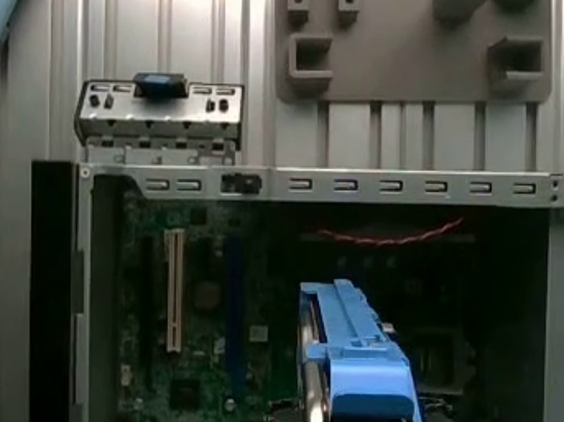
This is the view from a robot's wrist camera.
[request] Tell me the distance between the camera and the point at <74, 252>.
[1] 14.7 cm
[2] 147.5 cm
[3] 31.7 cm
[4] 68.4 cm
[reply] [3]
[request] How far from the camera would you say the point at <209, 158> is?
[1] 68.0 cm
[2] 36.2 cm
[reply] [2]
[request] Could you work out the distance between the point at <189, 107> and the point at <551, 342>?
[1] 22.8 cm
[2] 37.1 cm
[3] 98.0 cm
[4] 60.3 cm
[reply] [1]
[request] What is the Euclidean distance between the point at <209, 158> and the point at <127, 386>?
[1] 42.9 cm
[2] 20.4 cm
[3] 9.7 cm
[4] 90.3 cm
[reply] [2]
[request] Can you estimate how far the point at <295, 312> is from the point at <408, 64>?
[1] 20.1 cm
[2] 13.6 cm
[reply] [1]
